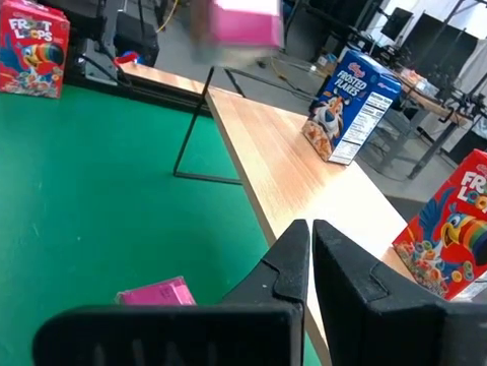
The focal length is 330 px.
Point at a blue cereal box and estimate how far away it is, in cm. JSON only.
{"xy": [362, 89], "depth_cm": 37.2}
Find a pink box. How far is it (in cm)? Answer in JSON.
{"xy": [168, 293], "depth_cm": 20.3}
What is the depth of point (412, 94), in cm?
307.5
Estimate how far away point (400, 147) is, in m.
3.289
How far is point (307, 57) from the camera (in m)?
4.998
